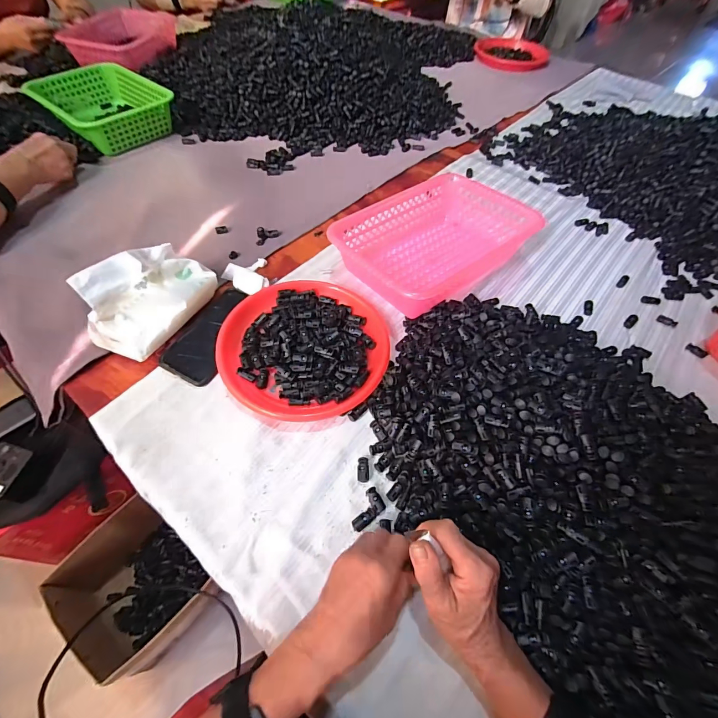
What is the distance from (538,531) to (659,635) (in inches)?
4.55

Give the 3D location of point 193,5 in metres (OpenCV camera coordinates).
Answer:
(-0.627, -1.339, 1.376)

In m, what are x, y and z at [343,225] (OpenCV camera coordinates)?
(-0.024, -0.211, 0.576)

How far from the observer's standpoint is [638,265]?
2.120 ft

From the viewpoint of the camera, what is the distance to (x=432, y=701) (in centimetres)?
31.7

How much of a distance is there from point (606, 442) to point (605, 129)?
2.798ft

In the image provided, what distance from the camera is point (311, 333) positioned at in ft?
1.675

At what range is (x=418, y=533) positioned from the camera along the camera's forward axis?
1.013 feet

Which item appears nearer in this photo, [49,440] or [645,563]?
[645,563]

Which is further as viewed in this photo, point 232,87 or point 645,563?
point 232,87

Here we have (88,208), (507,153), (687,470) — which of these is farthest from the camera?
(507,153)

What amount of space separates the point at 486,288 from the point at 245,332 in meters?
0.388

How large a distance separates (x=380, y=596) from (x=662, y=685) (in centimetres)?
24.1

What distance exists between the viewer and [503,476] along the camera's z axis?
0.371m

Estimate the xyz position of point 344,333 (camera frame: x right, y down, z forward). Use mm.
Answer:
(-20, -36, 512)

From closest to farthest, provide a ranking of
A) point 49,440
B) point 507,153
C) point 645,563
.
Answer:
point 645,563
point 49,440
point 507,153

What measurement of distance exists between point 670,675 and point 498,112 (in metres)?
1.163

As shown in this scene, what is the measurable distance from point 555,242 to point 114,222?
0.802 m

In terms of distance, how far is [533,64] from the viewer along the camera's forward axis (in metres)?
1.192

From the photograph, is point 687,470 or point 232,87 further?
point 232,87

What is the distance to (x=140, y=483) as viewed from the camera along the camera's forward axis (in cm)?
41.3

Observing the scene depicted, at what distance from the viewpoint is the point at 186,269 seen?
1.737 ft

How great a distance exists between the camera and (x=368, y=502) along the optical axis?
1.342ft
